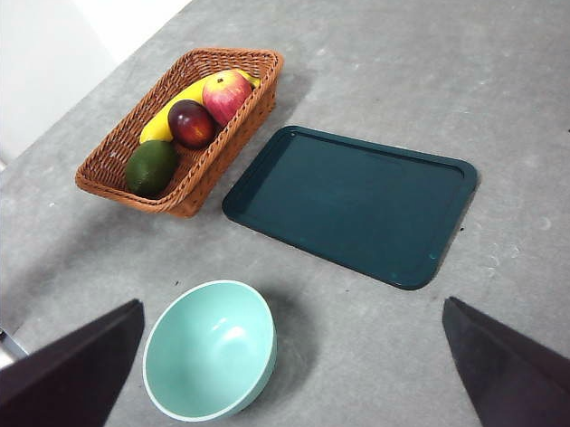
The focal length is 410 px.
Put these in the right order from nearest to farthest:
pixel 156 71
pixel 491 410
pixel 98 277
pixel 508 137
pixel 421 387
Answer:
pixel 491 410
pixel 421 387
pixel 508 137
pixel 98 277
pixel 156 71

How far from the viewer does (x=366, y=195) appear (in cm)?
45.7

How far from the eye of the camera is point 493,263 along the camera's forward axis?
37.2 cm

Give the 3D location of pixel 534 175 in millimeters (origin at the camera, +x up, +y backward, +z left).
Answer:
(38, -412, -254)

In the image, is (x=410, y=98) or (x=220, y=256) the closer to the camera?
(x=220, y=256)

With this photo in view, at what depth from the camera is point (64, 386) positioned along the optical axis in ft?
0.289

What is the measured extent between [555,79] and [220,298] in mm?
460

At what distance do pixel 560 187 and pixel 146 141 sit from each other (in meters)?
0.486

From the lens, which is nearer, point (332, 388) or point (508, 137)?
point (332, 388)

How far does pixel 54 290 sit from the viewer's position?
520 millimetres

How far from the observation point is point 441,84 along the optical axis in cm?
53.2

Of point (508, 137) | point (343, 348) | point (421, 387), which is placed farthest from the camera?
point (508, 137)

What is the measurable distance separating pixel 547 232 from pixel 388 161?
17.7cm

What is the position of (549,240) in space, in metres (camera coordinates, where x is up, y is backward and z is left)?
(-0.024, -0.369, -0.241)

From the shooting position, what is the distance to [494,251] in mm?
379

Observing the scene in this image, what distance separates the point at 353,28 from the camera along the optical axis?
675 millimetres

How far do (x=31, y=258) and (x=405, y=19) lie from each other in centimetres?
65.7

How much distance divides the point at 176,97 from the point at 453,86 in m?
0.391

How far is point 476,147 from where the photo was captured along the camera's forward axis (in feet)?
1.493

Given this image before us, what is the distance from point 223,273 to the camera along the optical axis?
1.506ft

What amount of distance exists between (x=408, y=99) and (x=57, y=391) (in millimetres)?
529

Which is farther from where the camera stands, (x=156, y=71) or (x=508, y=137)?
(x=156, y=71)

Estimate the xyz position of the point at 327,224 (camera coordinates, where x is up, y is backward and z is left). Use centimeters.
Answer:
(-1.3, -44.9, -4.8)
